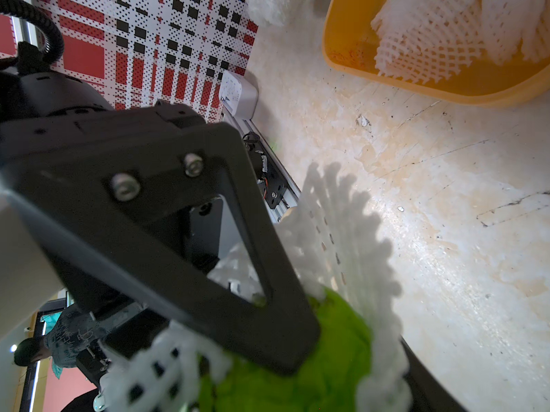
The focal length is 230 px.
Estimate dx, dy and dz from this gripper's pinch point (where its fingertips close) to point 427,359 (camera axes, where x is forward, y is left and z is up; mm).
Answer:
(158, -166, -111)

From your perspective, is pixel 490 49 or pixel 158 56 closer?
pixel 490 49

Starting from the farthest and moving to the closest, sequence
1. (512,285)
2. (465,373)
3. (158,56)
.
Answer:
(158,56), (465,373), (512,285)

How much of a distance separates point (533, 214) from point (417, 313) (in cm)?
14.4

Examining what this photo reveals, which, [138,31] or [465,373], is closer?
[465,373]

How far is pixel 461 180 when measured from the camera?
227 millimetres

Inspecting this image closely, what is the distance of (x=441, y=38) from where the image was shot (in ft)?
0.658

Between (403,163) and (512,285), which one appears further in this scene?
(403,163)

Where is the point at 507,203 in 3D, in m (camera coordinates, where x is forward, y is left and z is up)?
(0.199, -0.209, 0.002)

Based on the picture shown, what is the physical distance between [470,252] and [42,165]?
0.999 feet

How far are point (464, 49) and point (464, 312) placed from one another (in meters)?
0.234

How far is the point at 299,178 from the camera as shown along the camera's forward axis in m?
0.433

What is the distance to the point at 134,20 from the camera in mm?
519

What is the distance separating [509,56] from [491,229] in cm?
13.9

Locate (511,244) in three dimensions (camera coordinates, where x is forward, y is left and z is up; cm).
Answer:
(19.7, -21.1, -3.2)

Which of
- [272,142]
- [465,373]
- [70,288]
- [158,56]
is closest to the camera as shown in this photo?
[70,288]

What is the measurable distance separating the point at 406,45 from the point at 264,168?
0.331 metres

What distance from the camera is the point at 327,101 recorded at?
0.376m

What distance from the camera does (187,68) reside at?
62.0cm

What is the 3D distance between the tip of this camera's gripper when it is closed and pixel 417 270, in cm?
23.2

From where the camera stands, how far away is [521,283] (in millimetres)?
192

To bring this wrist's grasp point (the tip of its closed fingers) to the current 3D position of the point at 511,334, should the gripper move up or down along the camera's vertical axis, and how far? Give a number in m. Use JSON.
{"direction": "down", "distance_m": 0.058}

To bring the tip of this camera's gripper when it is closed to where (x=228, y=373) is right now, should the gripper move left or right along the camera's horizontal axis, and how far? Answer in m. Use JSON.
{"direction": "left", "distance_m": 0.017}

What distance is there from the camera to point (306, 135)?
0.417 meters

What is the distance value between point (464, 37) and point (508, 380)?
0.287 m

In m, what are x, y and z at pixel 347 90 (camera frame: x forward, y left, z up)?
(0.342, -0.110, 0.163)

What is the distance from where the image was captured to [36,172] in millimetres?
62
